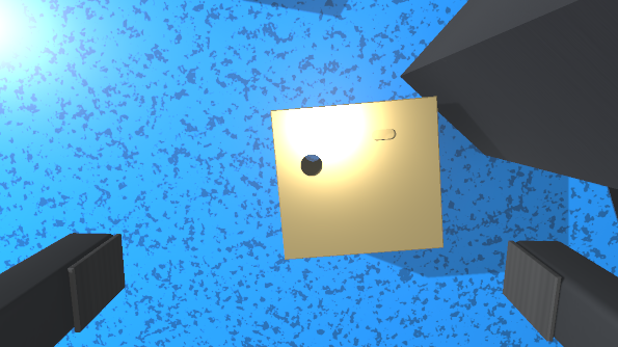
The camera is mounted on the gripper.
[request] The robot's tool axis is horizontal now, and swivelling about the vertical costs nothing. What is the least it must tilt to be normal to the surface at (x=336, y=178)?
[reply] 90 deg
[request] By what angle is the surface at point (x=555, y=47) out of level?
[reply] 90 deg
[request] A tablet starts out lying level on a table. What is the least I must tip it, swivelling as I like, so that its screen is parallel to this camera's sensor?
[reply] 9 deg
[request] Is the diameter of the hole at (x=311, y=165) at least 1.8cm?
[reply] nope
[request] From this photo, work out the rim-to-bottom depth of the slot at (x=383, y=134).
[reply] 0.4cm
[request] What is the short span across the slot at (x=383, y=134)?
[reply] 0.5cm
